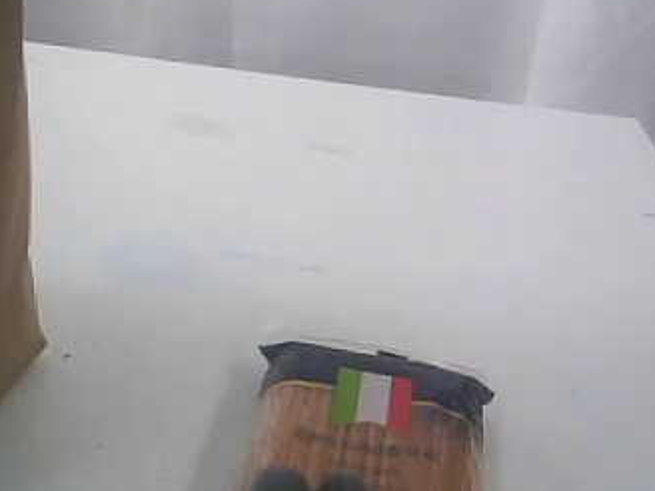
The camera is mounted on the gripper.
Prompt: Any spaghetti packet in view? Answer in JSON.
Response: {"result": true}

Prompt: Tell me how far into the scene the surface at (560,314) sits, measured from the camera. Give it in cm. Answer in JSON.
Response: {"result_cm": 47.9}

